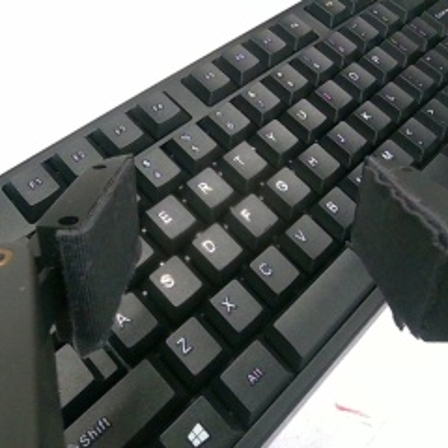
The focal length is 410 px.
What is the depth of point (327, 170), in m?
0.160
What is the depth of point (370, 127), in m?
0.173
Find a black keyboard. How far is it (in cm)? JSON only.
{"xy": [417, 83], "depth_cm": 19.0}
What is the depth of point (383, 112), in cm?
17.9
